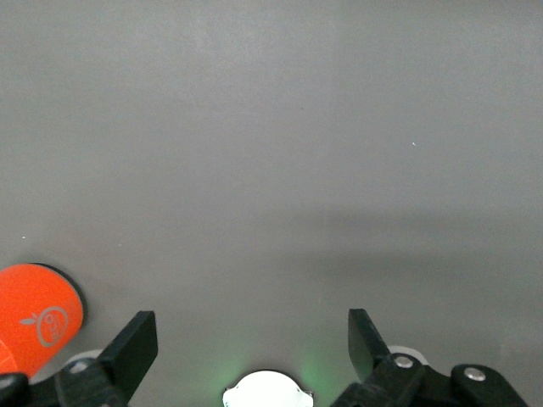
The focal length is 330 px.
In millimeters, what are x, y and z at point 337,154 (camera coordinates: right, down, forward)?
(105, -87, 548)

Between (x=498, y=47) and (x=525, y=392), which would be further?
(x=525, y=392)

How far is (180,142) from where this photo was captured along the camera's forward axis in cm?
55.7

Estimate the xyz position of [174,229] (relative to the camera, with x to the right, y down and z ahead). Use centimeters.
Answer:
(-18.2, 4.1, 60.0)

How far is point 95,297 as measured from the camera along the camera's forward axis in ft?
2.119

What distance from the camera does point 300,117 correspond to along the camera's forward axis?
21.08 inches

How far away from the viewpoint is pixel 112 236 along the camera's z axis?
610 millimetres

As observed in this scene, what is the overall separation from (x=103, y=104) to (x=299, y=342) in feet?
1.843

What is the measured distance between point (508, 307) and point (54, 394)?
72.2 centimetres

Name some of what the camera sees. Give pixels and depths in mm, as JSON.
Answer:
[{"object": "orange-red canister", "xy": [38, 318], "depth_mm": 538}]

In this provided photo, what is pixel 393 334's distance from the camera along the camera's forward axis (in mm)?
631

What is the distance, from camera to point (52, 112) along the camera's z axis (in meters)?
0.554

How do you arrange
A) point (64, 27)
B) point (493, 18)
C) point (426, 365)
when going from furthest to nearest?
point (64, 27) → point (493, 18) → point (426, 365)

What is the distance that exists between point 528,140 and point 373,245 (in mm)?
298

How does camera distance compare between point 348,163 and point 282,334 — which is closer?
point 348,163

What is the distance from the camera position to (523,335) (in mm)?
615

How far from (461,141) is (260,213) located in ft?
1.160

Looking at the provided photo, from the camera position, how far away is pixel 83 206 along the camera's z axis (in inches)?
23.50
